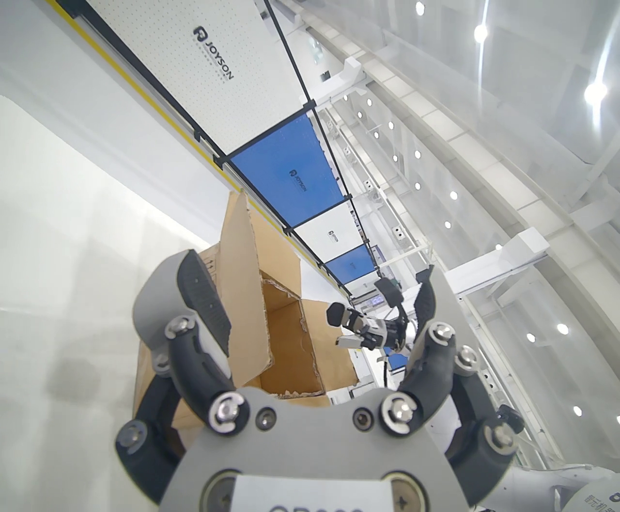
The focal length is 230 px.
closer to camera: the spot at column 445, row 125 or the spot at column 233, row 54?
spot at column 233, row 54
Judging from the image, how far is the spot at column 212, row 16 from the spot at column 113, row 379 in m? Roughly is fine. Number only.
2.3
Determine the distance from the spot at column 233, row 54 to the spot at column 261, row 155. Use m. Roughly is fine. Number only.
0.9
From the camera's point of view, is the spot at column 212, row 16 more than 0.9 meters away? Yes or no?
Yes.
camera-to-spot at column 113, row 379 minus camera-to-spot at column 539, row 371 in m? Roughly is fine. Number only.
-6.9
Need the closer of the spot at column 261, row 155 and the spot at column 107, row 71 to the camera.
spot at column 107, row 71
